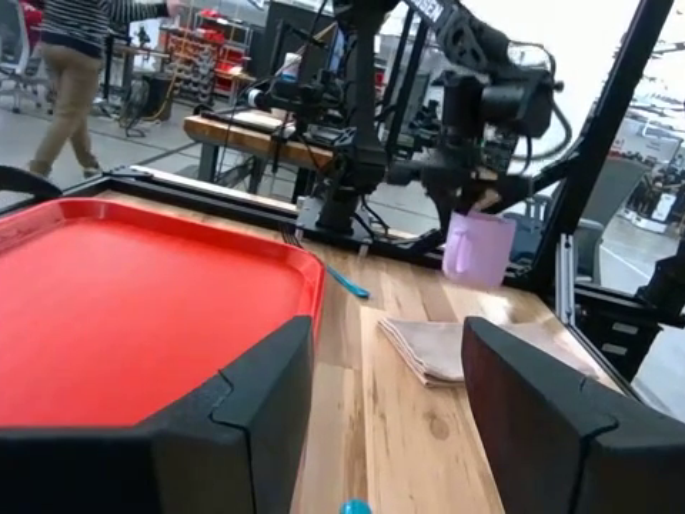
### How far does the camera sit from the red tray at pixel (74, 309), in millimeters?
410 millimeters

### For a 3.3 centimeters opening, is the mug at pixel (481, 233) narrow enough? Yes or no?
no

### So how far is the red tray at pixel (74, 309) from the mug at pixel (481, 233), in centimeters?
45.3 centimeters

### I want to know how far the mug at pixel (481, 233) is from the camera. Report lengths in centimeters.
58.4 centimeters

